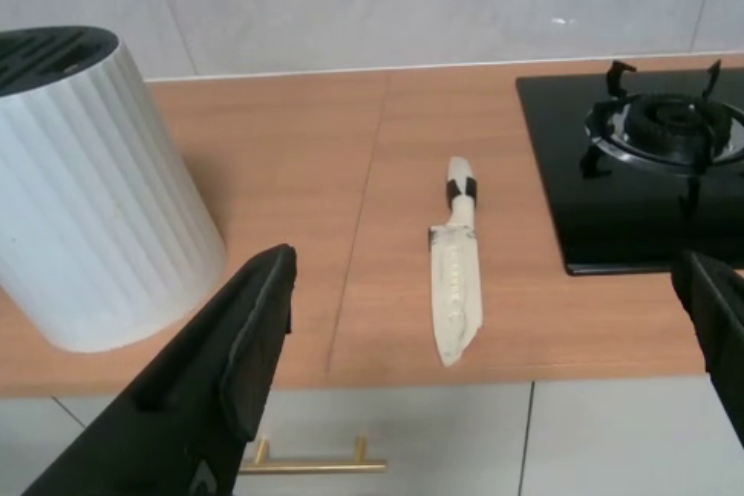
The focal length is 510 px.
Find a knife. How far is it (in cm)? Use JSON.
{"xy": [456, 276], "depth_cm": 40.9}
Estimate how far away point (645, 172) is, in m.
0.528
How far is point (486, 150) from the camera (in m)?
0.563
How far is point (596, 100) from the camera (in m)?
0.636
